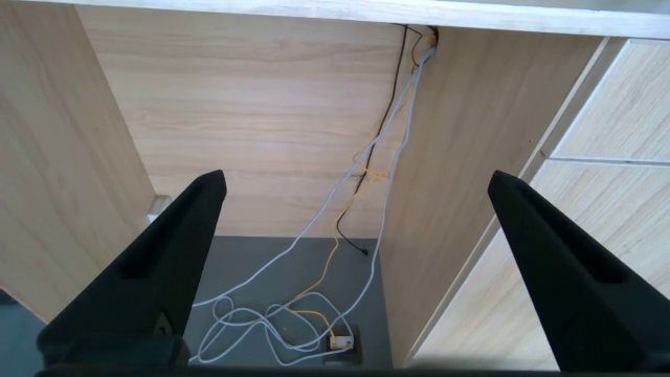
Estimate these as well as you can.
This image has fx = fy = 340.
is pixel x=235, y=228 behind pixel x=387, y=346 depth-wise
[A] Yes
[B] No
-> [A] Yes
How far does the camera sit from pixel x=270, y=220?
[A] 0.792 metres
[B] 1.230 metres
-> [B] 1.230 metres
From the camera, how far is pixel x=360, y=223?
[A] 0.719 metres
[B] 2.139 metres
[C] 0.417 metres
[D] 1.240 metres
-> [D] 1.240 metres
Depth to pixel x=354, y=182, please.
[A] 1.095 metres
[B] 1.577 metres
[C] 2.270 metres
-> [A] 1.095 metres
